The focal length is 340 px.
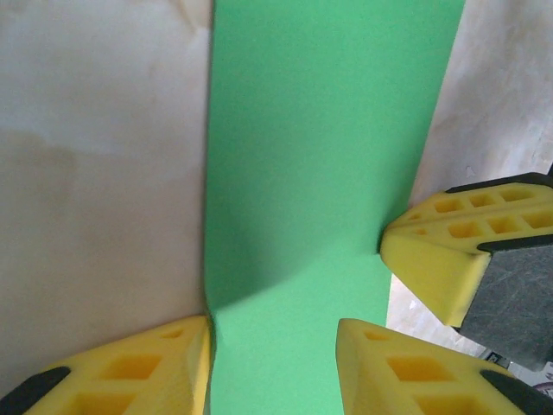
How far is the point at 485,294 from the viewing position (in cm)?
11.3

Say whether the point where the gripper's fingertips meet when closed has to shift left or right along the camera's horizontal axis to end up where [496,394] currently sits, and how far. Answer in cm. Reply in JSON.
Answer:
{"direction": "right", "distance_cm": 3.7}

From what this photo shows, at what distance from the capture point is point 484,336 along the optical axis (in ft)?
0.395

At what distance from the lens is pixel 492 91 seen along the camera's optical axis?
168mm

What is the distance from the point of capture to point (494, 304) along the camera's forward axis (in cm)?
11.4

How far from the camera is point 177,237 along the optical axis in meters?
0.080

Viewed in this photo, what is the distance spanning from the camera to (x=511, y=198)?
0.136 metres

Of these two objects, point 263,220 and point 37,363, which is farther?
point 263,220

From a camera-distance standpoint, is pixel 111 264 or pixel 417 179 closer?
pixel 111 264

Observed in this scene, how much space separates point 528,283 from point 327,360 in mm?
79

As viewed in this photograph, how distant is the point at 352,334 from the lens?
80mm

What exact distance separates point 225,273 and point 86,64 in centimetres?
5.8

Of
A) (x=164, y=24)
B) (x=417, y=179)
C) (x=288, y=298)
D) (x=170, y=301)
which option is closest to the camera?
(x=164, y=24)

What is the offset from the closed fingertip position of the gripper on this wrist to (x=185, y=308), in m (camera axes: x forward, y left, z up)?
(-0.006, 0.023, 0.009)

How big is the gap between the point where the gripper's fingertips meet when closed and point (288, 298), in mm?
21

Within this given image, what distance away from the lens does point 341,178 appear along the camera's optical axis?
0.370ft

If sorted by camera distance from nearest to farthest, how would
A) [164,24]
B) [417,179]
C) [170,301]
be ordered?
[164,24] → [170,301] → [417,179]

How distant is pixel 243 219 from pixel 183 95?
35 mm

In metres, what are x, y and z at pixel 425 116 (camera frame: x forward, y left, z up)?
(0.135, -0.062, 0.038)

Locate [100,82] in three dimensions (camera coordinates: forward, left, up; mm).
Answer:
(60, 31, 23)

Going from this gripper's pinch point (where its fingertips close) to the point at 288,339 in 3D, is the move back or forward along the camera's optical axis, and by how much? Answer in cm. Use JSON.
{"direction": "forward", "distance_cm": 2.6}

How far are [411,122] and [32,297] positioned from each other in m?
0.130

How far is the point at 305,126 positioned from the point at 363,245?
6.0 centimetres

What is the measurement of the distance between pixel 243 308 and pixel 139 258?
38 mm

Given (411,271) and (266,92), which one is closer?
(266,92)

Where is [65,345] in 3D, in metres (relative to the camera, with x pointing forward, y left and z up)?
(0.071, 0.043, -0.028)

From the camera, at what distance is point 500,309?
0.374 feet
